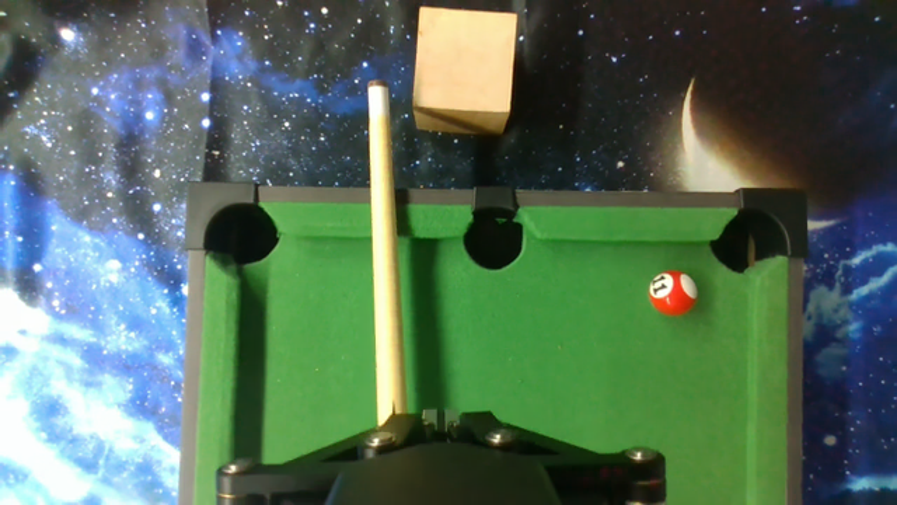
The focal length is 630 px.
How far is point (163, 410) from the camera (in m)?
0.42
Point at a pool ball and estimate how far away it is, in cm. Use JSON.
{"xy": [673, 293], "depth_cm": 34.8}
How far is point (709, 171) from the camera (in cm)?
42.9
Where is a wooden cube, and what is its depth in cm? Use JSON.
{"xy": [466, 69], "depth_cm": 37.3}
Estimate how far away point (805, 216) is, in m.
0.36
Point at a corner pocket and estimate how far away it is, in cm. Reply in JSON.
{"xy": [740, 237], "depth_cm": 38.1}
